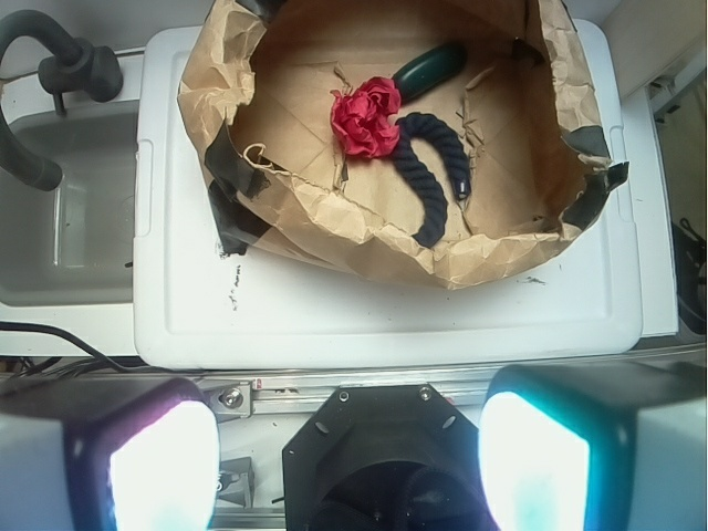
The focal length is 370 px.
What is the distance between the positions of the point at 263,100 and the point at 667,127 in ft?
1.199

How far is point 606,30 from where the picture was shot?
308 millimetres

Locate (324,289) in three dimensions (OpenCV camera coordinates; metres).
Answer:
(-0.010, 0.015, 0.295)

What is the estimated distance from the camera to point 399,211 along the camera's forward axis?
0.295m

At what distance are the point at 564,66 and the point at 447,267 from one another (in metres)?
0.138

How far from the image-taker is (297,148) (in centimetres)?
30.2

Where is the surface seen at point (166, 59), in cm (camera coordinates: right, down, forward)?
(-15.6, -19.4, 32.0)

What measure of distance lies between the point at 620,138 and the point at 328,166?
253 millimetres

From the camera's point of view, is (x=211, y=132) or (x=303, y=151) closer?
(x=211, y=132)

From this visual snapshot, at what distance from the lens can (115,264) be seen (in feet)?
1.052

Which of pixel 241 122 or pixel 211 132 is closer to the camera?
pixel 211 132

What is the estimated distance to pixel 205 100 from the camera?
0.204m

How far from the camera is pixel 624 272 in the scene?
29.0 centimetres

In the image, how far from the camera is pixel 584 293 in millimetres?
290

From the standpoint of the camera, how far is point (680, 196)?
11.63 inches

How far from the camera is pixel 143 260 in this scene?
30.2 cm

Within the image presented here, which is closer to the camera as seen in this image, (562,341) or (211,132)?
(211,132)

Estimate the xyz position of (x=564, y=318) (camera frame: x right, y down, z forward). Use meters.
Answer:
(0.186, 0.038, 0.288)

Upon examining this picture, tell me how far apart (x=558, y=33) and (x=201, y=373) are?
1.137ft

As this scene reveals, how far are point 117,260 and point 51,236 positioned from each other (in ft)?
0.251

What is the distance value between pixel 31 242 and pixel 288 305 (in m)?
0.260
